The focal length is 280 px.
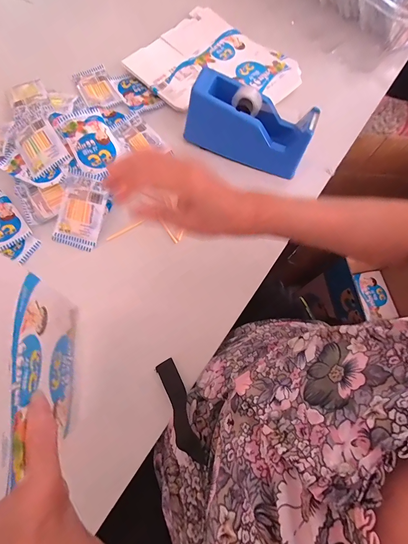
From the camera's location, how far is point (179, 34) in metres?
0.566

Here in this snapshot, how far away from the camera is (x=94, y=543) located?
234mm

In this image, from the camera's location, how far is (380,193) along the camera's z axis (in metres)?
1.128

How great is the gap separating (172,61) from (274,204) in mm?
438

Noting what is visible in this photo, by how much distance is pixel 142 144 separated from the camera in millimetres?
486

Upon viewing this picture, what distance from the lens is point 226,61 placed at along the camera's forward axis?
1.836 ft

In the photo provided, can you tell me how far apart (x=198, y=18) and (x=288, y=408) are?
737 mm

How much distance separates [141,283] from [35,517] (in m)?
0.261

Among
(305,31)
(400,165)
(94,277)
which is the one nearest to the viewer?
(94,277)

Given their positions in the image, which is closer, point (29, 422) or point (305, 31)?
point (29, 422)

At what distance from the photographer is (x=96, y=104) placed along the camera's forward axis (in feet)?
1.667

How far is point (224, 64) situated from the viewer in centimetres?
55.9

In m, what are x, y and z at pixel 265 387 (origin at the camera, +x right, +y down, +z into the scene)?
(0.059, 0.113, 0.273)

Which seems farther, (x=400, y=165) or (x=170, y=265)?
(x=400, y=165)

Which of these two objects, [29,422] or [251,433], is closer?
[29,422]

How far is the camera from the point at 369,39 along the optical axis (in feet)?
2.014

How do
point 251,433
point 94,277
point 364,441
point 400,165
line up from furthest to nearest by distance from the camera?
point 400,165
point 94,277
point 251,433
point 364,441

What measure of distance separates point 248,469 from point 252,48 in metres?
0.709

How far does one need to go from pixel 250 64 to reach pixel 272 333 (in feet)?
1.745

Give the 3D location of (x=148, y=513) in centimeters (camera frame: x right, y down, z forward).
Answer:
(-7.6, 32.9, 38.3)

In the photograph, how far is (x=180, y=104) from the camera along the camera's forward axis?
0.515 meters

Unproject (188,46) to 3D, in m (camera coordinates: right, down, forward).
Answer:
(-0.030, -0.446, 0.555)

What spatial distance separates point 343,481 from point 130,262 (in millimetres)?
331
